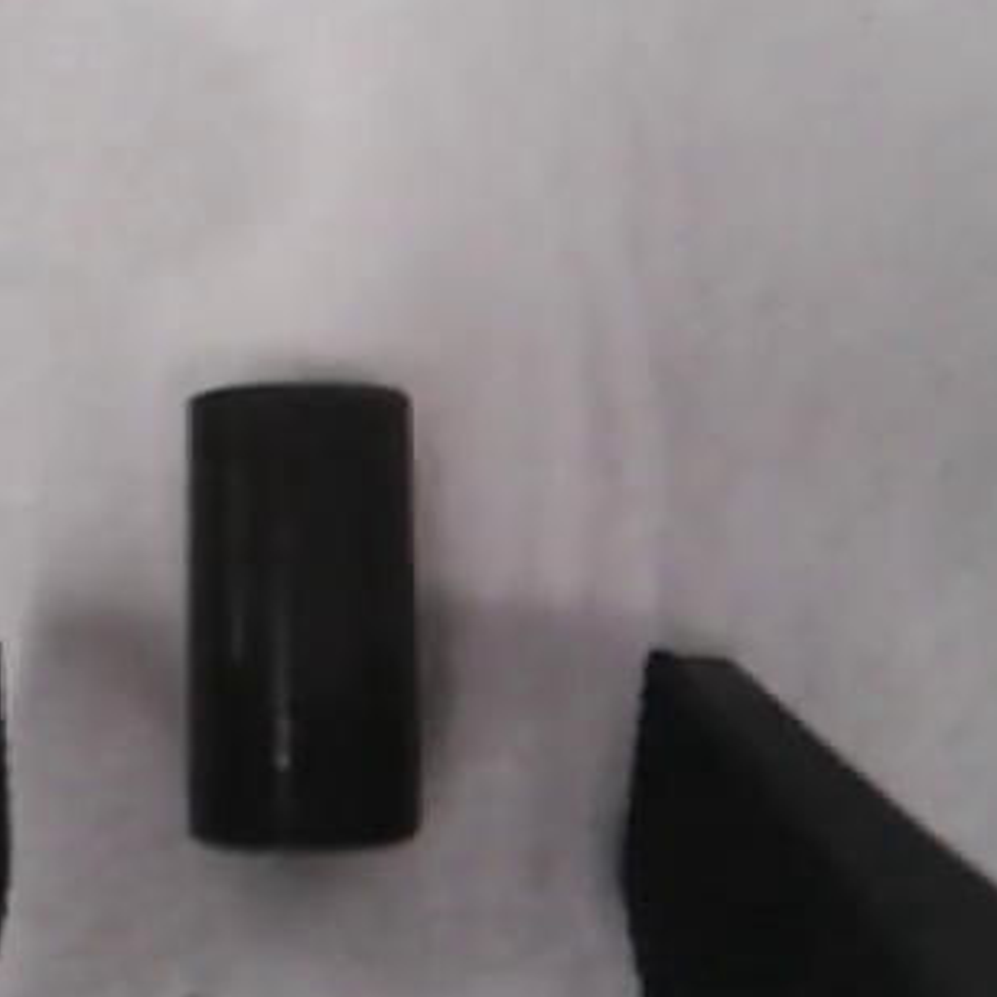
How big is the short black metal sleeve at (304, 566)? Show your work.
True size ~ 3.3 cm
Endpoints: (304, 386), (304, 848)
Size in the image = 848 - 386 = 462 px
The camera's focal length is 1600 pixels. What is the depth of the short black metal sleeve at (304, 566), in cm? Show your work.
Depth = focal length * true size / size in the image = 1600 * 3.3 / 462 = 11.4 cm
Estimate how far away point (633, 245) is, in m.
0.125
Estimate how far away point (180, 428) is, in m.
0.130
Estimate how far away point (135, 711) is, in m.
0.128
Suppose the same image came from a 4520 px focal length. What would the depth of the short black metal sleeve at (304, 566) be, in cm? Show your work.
Depth = focal length * true size / size in the image = 4520 * 3.3 / 462 = 32.3 cm
